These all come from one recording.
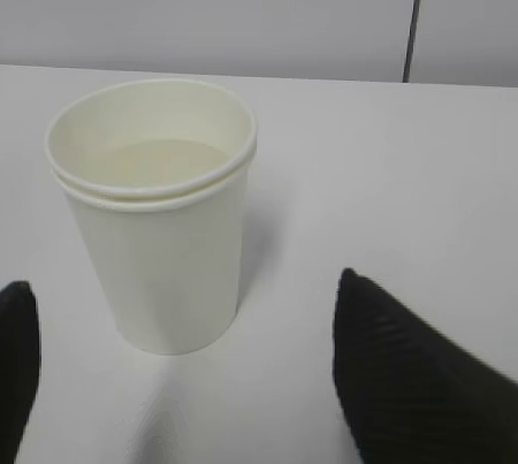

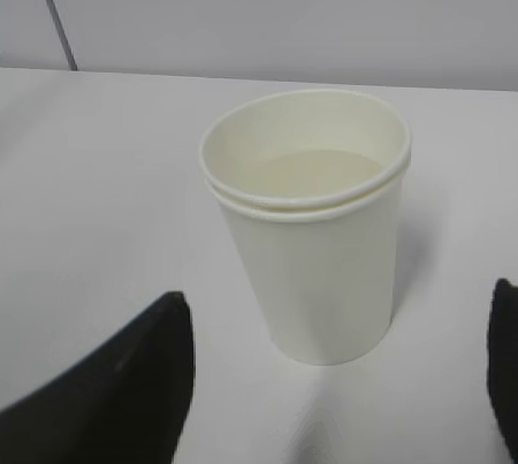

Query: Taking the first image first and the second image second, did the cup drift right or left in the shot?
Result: right
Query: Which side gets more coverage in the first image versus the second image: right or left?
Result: right
